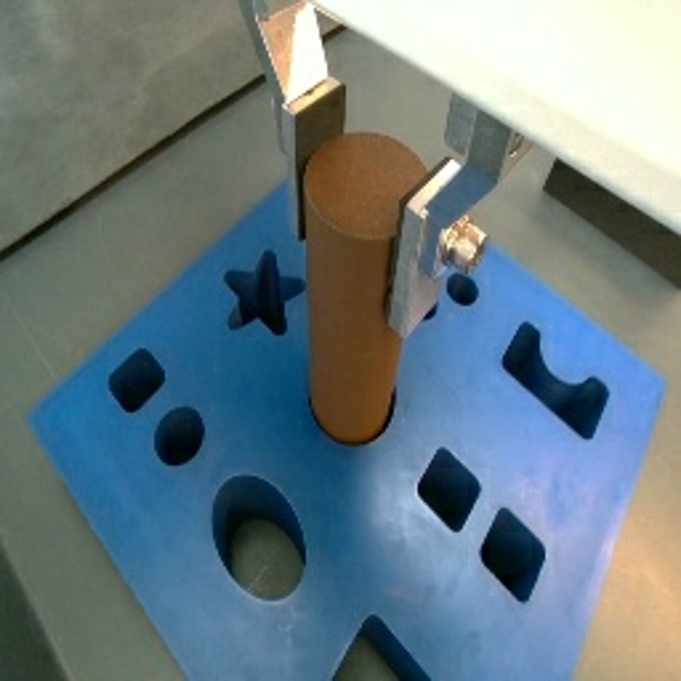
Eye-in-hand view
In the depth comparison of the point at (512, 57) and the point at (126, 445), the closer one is the point at (512, 57).
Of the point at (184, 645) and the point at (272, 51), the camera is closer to the point at (272, 51).
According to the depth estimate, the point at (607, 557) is 17.6 centimeters from the camera.
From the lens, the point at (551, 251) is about 32.3 centimeters away.
